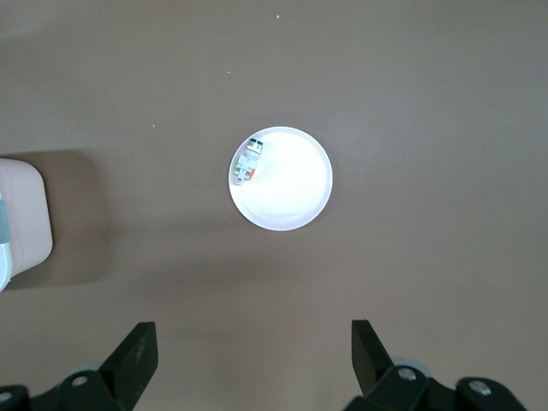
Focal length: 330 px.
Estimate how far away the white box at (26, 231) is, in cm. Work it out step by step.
Actual span: about 18.7 cm
Opposite edges: (26, 163), (26, 269)
Span in the image = 269 - 163 = 106 px
Depth = focal length * actual span / span in the image = 330 * 18.7 / 106 = 58.2 cm
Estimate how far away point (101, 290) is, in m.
0.64
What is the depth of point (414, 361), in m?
0.64
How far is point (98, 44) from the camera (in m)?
0.60
